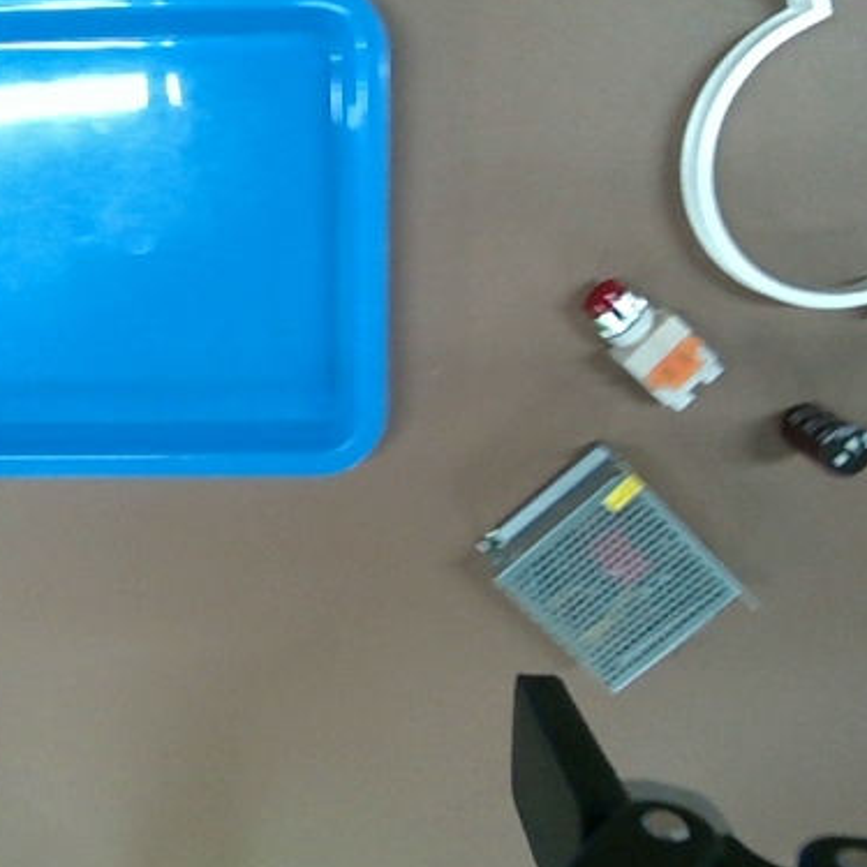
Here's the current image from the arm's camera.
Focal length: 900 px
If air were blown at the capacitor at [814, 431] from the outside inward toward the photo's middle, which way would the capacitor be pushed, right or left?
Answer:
Left
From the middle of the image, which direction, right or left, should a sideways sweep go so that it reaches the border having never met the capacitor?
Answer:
Left
